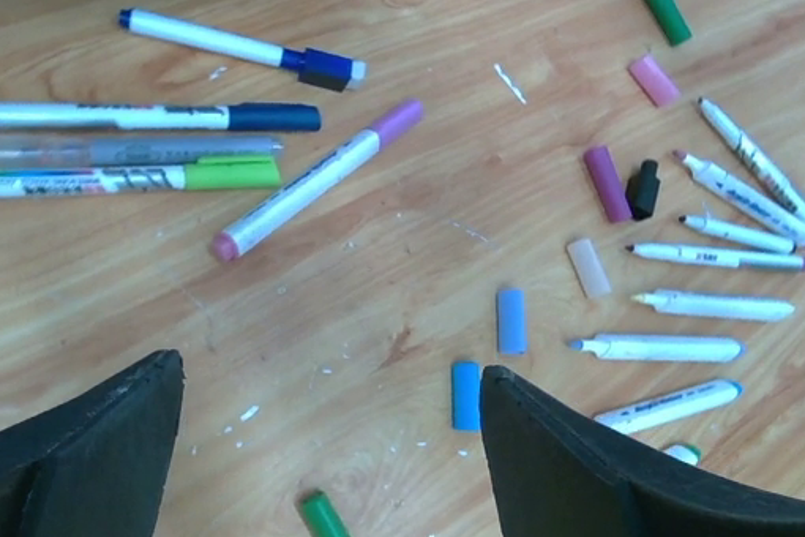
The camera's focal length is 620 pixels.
In the gripper's forward direction, the gap from the tips to the green cap near (229,176) measures 4.9 inches.
Relative to the gripper, the pink-capped marker near (299,195) is on the left.
The left/right displacement of the green cap near (229,176) relative to the tool tip is 1.8 inches to the left.
Measured sideways from the fingers, the position of the purple cap near (390,125) is 1.0 inches to the right.
The blue cap near (468,373) is located 5.8 inches from the end effector's fingertips.
